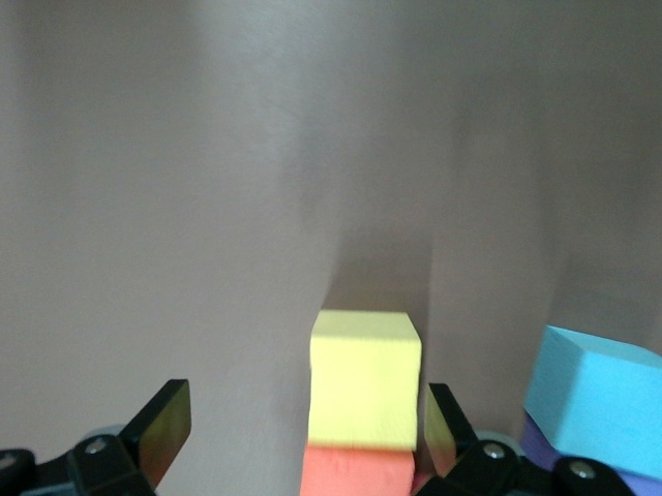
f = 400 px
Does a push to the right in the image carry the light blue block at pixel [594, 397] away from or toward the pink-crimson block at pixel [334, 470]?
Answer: Away from.
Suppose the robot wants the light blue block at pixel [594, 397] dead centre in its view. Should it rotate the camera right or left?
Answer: Right.
